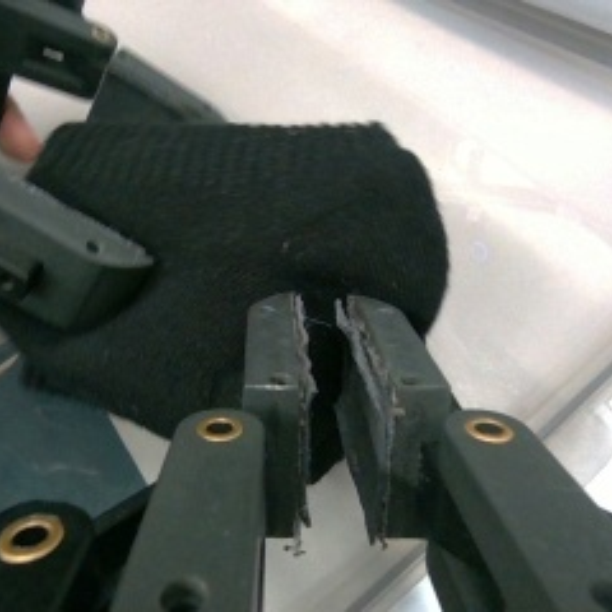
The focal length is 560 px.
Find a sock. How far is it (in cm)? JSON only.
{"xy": [243, 230], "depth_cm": 11.2}
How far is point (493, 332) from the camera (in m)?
0.133
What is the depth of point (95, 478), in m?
0.128
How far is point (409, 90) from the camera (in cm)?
18.3
